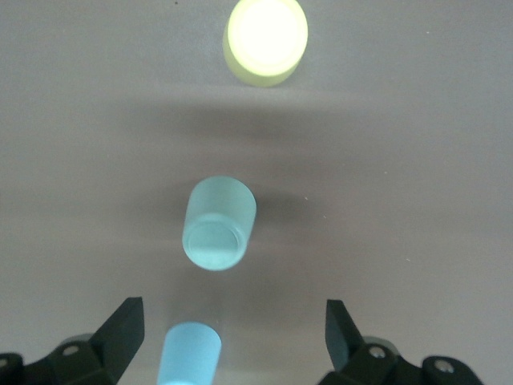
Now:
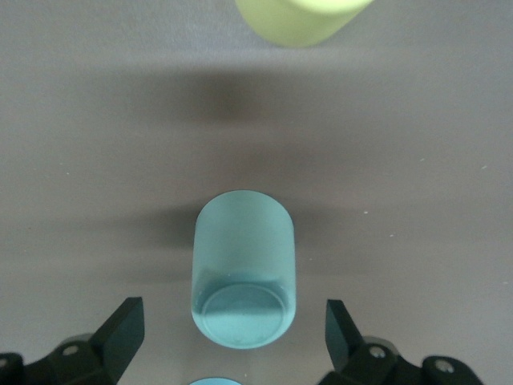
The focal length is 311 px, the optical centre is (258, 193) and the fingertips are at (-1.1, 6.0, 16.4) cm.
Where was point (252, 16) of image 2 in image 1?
[232, 68]
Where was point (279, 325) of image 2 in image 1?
[235, 254]
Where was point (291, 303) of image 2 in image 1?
[243, 241]
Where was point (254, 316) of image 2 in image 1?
[220, 247]
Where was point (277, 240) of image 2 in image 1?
[242, 206]
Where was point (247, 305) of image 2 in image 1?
[216, 239]
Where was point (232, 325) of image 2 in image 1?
[206, 251]
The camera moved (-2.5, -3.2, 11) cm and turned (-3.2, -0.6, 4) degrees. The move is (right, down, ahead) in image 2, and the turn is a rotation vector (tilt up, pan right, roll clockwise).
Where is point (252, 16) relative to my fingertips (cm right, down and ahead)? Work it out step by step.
Same point in image 1: (232, 68)
Lens distortion: small
Without the rotation = (232, 68) rotated by (3.2, 0.6, -4) degrees = (225, 50)
Shift in y = 50 - 16 = 34 px
Pixels from centre = 50 - 193 = -143 px
Depth = (focal length × move down - pixels from centre × move ahead) / shift = (311 × (-3.2) - (-143) × 11) / 34 = (-995.2 - (-1573)) / 34 = 577.8 / 34 = 17.0 cm
Right of the camera = (x - centre x) × depth / focal length = (252 - 258) × 17.0 / 311 = -0.3 cm
Down from the camera = (y - centre y) × depth / focal length = (16 - 193) × 17.0 / 311 = -9.7 cm
Offset = (right, down, depth) - fingertips = (-0.3, -9.7, 17.0) - (-1.1, 6.0, 16.4) = (0.8, -15.7, 0.6) cm
Between the fingers? no
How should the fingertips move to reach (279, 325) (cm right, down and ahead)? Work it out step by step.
Same point in image 1: (235, 254)
Lens distortion: small
Without the rotation = (235, 254) rotated by (3.2, 0.6, -4) degrees = (242, 237)
Shift in y = 237 - 325 = -88 px
Pixels from centre = 237 - 193 = 44 px
Depth = (focal length × move down - pixels from centre × move ahead) / shift = (311 × (-3.2) - 44 × 11) / (-88) = (-995.2 - 484) / (-88) = -1479.2 / (-88) = 16.8 cm
Right of the camera = (x - centre x) × depth / focal length = (279 - 258) × 16.8 / 311 = 1.1 cm
Down from the camera = (y - centre y) × depth / focal length = (325 - 193) × 16.8 / 311 = 7.1 cm
Offset = (right, down, depth) - fingertips = (1.1, 7.1, 16.8) - (-1.1, 6.0, 16.4) = (2.2, 1.1, 0.4) cm
Between the fingers? maybe
